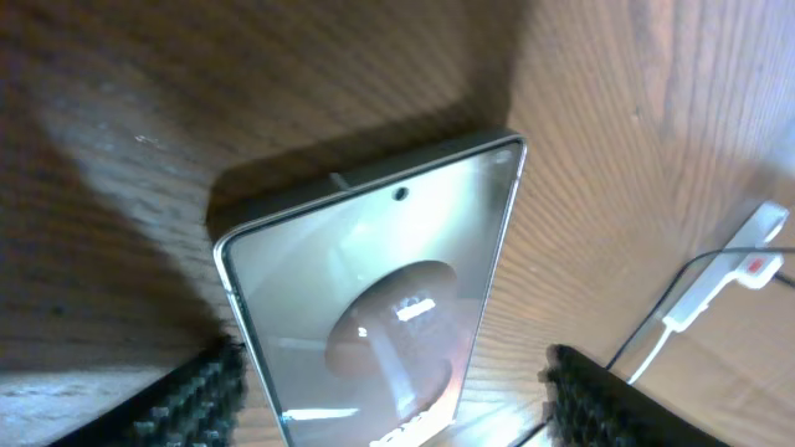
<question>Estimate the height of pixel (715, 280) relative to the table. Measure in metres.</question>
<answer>0.017 m</answer>
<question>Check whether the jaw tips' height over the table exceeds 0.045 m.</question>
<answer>no</answer>
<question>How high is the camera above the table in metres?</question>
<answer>0.070 m</answer>
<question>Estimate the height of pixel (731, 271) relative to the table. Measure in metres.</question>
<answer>0.023 m</answer>
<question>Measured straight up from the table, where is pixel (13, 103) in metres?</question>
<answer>0.000 m</answer>
